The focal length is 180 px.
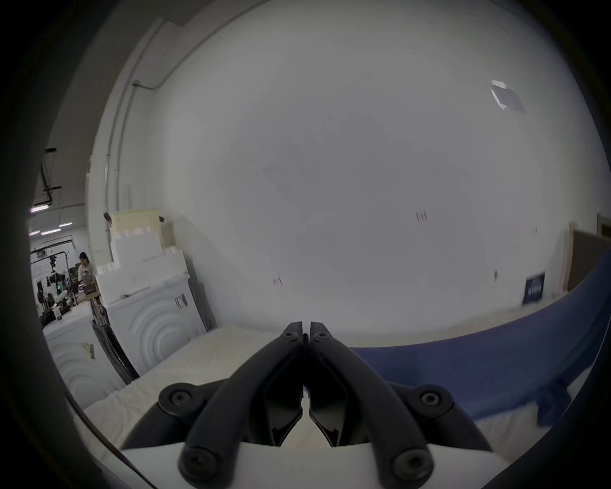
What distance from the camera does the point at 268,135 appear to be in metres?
0.723

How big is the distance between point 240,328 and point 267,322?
0.156 m

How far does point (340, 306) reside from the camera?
0.738m

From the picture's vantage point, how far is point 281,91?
653 millimetres

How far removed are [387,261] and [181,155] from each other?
1458 millimetres

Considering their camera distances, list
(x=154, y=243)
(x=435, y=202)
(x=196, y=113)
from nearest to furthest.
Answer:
(x=435, y=202), (x=154, y=243), (x=196, y=113)

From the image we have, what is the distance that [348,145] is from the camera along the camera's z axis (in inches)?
23.83

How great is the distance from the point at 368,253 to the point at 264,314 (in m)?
0.635

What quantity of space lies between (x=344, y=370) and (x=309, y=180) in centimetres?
70.4

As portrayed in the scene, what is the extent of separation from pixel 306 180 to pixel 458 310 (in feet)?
2.729

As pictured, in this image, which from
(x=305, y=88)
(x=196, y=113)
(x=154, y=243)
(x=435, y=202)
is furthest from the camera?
(x=196, y=113)

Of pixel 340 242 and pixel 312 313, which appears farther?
pixel 312 313

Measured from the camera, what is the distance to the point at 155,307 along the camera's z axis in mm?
706

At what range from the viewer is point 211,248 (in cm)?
100.0

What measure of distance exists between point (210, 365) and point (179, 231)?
0.985 m

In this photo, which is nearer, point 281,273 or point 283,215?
point 283,215

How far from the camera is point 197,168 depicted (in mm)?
947

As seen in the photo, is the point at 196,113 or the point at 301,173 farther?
the point at 196,113

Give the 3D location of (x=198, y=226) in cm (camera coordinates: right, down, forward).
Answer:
(-69.3, -11.7, 102.4)

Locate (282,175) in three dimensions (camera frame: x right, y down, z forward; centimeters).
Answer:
(-10.3, -29.7, 73.5)

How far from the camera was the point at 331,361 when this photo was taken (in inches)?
2.66

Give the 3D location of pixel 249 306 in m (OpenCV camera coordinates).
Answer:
(-0.320, 0.348, 0.957)

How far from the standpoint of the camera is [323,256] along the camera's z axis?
0.730 meters
